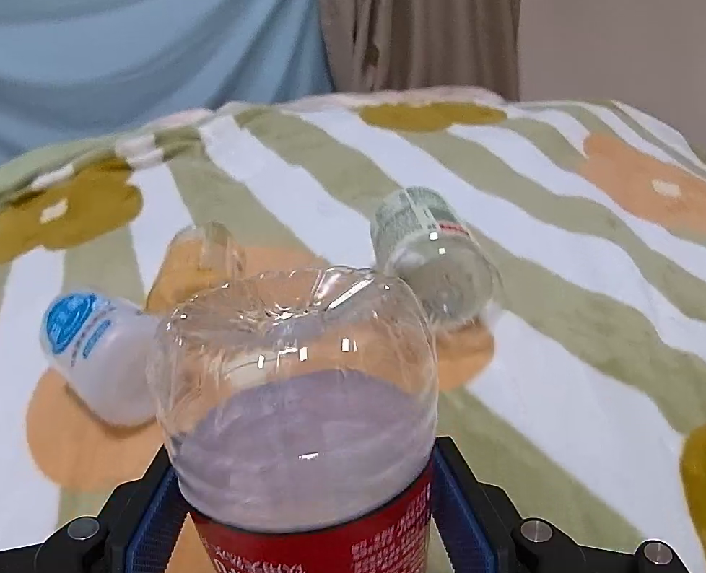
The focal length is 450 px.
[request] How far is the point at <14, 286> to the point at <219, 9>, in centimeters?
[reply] ~90.4 cm.
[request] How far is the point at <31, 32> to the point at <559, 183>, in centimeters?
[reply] ~105.4 cm.
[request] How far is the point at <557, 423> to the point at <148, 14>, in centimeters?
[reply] ~110.4 cm.
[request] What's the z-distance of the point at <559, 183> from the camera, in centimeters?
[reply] ~46.9 cm.
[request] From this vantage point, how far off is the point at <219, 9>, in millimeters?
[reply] ~918 mm.
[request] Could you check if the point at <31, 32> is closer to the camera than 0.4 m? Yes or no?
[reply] No.
